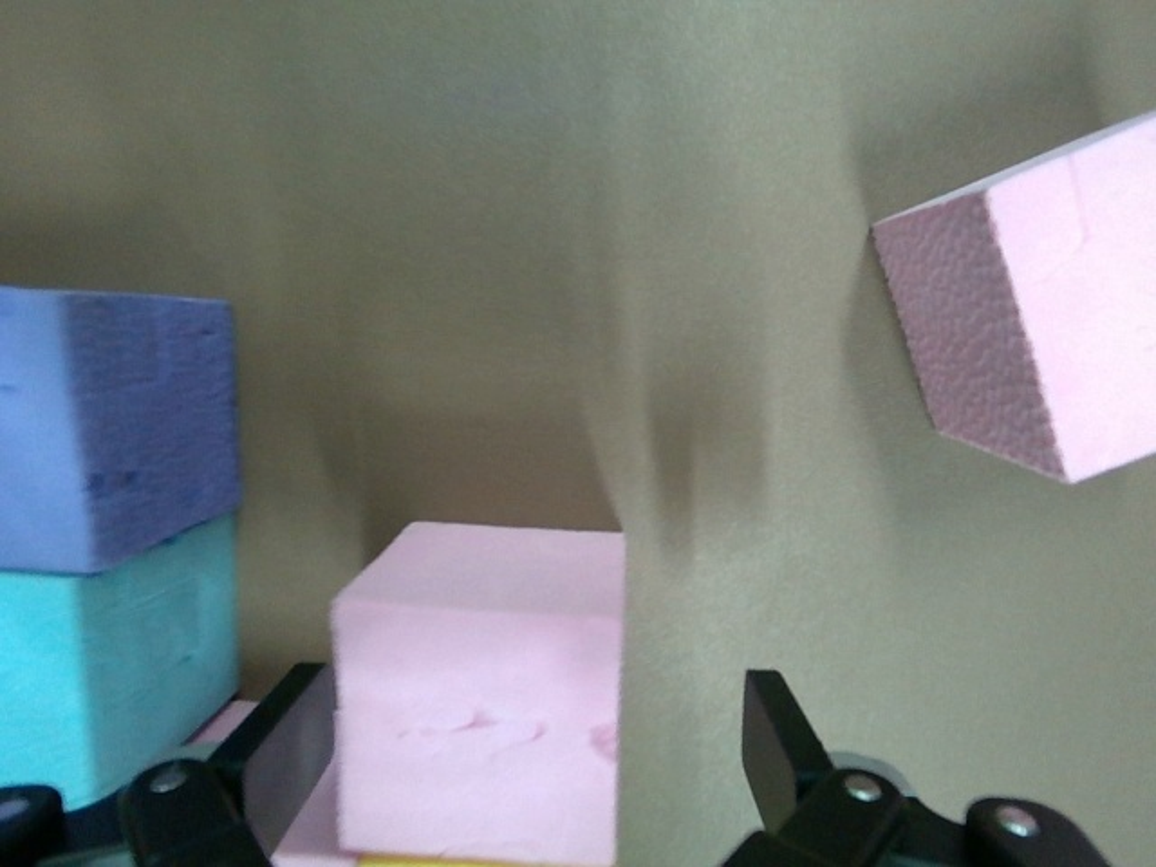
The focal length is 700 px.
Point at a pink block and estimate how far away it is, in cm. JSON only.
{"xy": [1021, 275], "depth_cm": 13.0}
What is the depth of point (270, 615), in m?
0.209
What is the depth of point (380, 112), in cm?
18.4
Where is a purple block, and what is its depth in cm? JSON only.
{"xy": [118, 405], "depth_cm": 15.1}
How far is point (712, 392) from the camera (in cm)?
19.4
